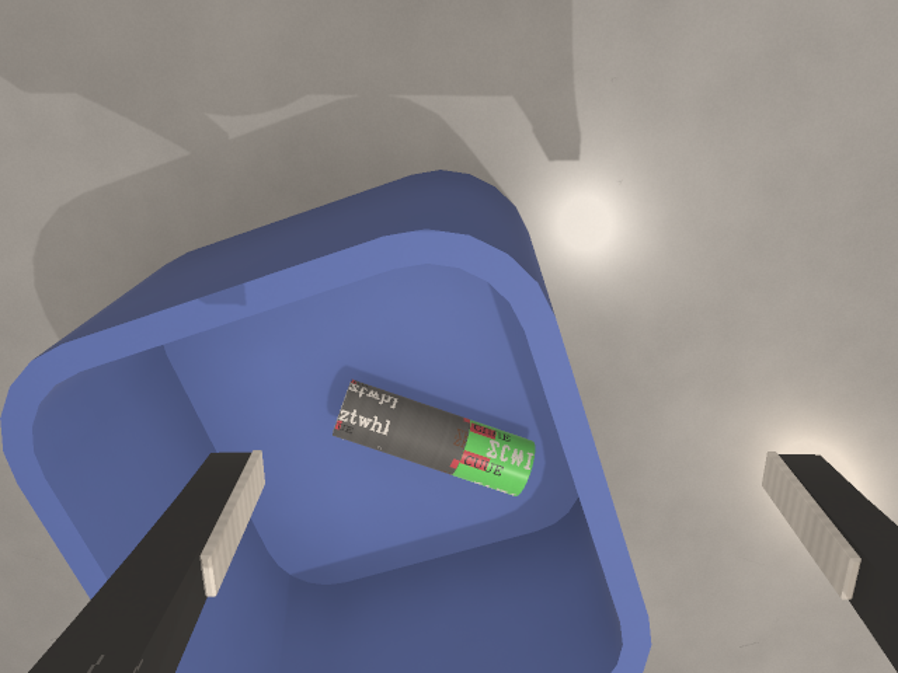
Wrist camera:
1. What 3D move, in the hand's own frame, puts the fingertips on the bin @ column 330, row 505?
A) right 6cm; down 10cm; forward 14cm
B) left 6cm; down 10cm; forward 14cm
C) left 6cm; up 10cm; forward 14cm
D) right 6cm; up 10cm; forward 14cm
B)
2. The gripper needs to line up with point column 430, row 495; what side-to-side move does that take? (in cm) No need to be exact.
left 2cm
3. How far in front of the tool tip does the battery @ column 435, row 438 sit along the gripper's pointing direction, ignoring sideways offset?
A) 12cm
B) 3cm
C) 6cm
A)
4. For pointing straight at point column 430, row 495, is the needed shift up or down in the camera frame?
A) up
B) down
B)
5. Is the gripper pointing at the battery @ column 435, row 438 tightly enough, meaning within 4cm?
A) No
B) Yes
A)
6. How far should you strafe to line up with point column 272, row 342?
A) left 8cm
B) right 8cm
A)
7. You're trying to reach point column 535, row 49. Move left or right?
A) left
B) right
B)
